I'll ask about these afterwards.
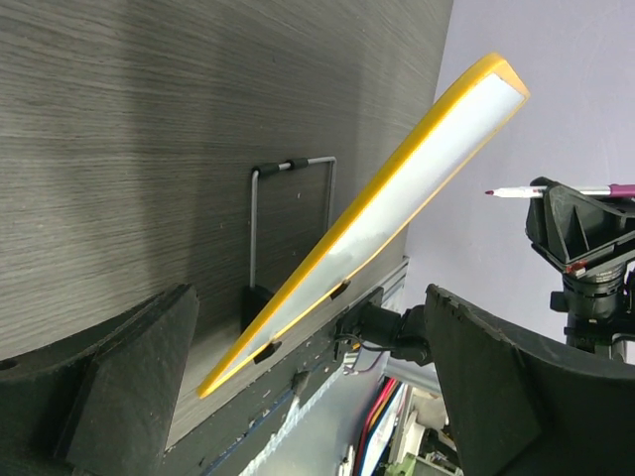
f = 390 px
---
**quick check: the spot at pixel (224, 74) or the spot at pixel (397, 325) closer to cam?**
The spot at pixel (224, 74).

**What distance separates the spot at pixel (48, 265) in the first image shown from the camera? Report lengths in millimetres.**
186 millimetres.

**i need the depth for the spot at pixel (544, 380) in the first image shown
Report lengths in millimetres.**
73 millimetres.

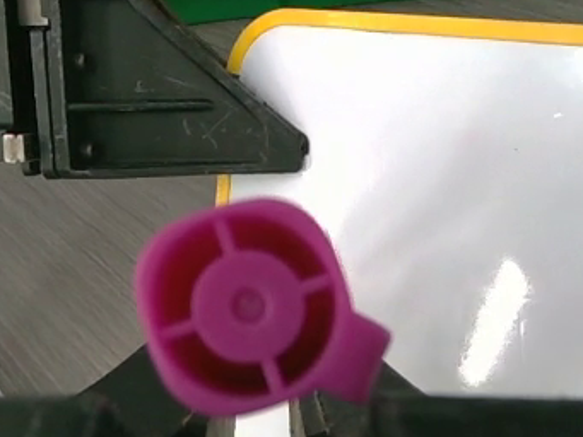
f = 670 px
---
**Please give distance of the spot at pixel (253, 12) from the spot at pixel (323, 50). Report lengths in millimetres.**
280 millimetres.

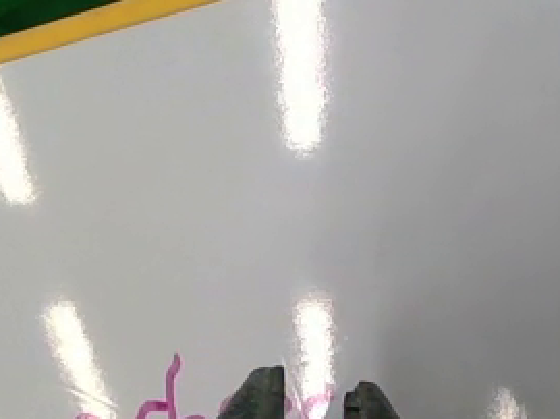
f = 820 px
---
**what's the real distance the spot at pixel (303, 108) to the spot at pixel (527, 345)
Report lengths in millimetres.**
72 millimetres.

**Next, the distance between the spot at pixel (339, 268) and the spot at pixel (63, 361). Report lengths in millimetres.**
82 millimetres.

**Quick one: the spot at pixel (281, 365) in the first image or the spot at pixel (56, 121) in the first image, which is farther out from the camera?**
The spot at pixel (281, 365) in the first image.

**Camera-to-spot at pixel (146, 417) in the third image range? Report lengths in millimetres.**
211 millimetres.

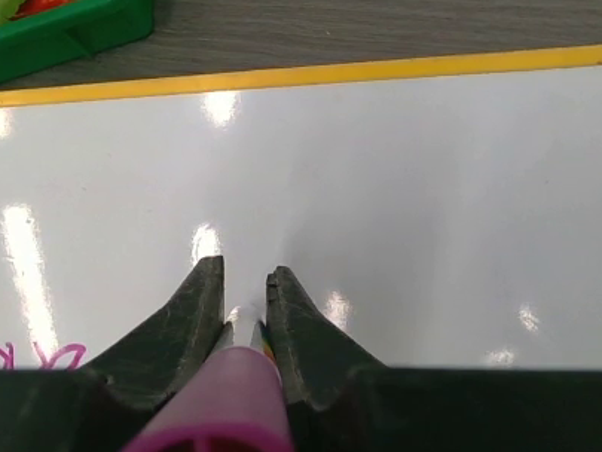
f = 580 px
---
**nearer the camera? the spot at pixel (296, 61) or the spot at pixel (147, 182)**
The spot at pixel (147, 182).

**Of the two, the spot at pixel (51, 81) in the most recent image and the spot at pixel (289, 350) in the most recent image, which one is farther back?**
The spot at pixel (51, 81) in the most recent image.

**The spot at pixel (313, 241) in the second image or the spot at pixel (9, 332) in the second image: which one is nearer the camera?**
The spot at pixel (313, 241) in the second image.

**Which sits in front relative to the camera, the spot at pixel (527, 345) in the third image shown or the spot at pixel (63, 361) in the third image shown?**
The spot at pixel (527, 345) in the third image shown.

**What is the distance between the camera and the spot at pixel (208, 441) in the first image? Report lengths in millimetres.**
345 millimetres.

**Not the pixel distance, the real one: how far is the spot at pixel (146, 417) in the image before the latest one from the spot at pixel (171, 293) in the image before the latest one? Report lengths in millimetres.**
35 millimetres.

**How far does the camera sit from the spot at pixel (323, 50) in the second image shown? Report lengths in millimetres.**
232 millimetres.

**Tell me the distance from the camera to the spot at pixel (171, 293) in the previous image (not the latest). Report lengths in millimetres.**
204 millimetres.

